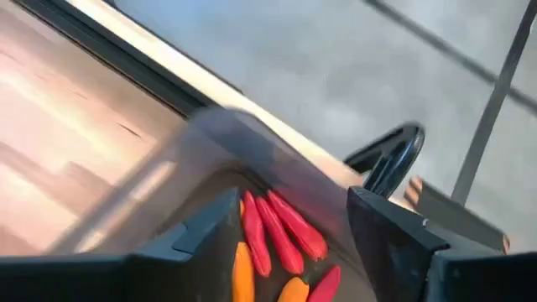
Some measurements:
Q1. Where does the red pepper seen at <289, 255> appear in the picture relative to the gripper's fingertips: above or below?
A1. below

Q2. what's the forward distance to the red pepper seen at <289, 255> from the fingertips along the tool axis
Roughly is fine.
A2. approximately 2 inches

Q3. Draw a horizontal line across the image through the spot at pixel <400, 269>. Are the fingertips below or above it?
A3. above

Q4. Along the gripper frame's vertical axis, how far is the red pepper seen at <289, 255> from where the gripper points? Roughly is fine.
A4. down: 3 inches

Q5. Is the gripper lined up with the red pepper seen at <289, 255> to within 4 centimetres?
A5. no

